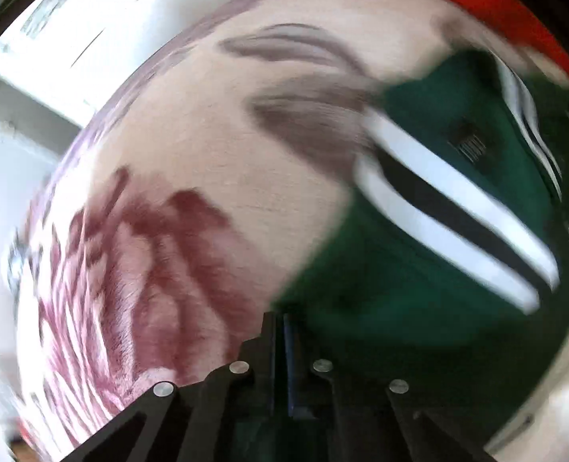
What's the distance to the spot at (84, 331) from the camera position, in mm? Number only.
179
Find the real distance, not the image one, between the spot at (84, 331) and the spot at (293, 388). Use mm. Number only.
250
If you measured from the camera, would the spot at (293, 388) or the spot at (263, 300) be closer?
spot at (293, 388)
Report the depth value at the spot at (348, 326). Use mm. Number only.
100
